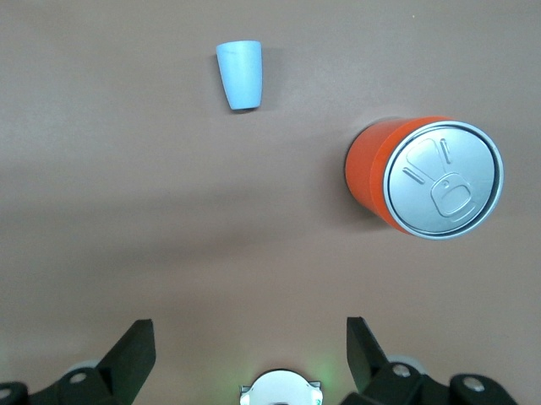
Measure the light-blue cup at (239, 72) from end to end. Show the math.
Actual size: about 10.8 cm
Edges: (239, 41), (239, 109)
Apparent size = 109 - 41 = 68 px
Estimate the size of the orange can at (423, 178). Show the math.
Actual size: about 23.8 cm
Edges: (346, 178), (503, 178)
Apparent size = 503 - 346 = 157 px
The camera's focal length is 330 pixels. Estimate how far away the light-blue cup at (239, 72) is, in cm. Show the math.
Depth = focal length * actual size / apparent size = 330 * 10.8 / 68 = 52.4 cm
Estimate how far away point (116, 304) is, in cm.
70.7
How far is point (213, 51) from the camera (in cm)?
59.9
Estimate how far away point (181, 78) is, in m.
0.609
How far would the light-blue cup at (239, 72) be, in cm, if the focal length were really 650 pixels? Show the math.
Depth = focal length * actual size / apparent size = 650 * 10.8 / 68 = 103.2 cm
